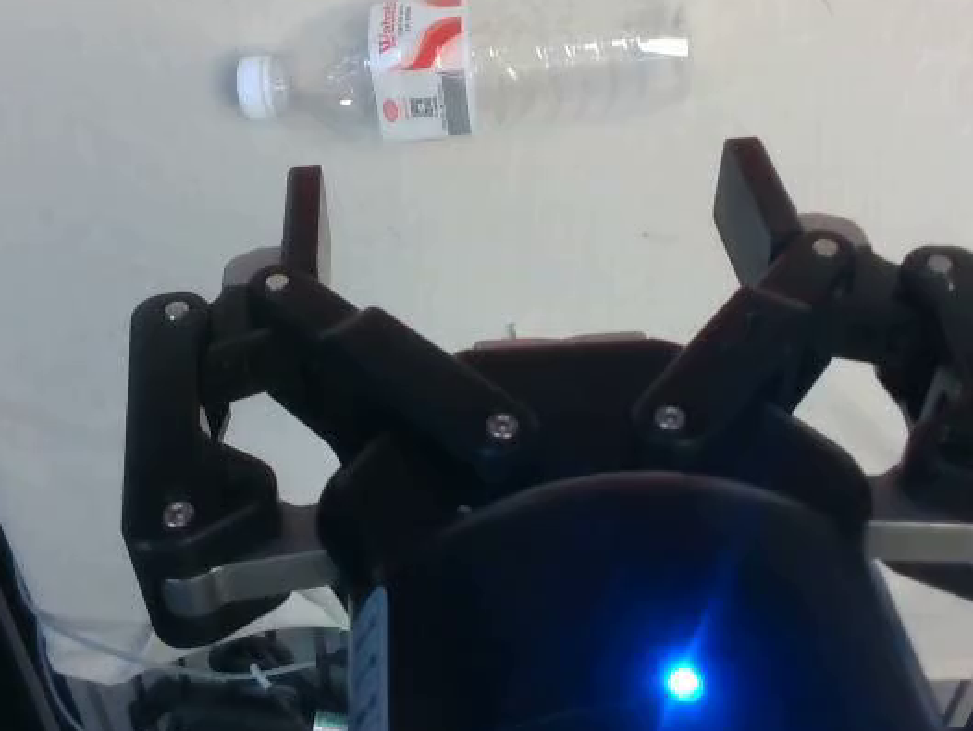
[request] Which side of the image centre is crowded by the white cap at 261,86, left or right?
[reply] left
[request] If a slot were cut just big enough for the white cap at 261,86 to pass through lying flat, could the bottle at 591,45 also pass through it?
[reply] no
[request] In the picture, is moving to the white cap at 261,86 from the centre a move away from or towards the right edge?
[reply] away from
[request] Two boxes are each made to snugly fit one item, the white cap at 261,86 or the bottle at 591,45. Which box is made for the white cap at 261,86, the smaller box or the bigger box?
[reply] the smaller box
